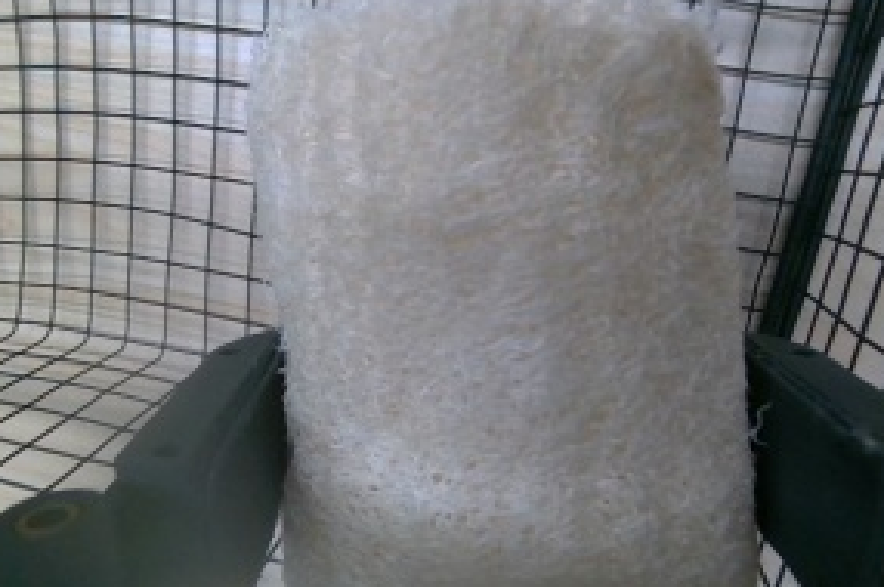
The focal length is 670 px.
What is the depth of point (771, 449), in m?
0.085
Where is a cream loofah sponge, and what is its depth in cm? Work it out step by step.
Location: (496, 319)
Edge pixels: (282, 348), (741, 310)
Apparent size = √((741 - 282)² + (348 - 310)²) = 461 px
Real size ≈ 5.4 cm
Distance from the camera = focal length · real size / apparent size = 670 · 5.4 / 461 = 7.8 cm
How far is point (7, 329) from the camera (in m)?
0.217
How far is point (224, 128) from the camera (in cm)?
18.1
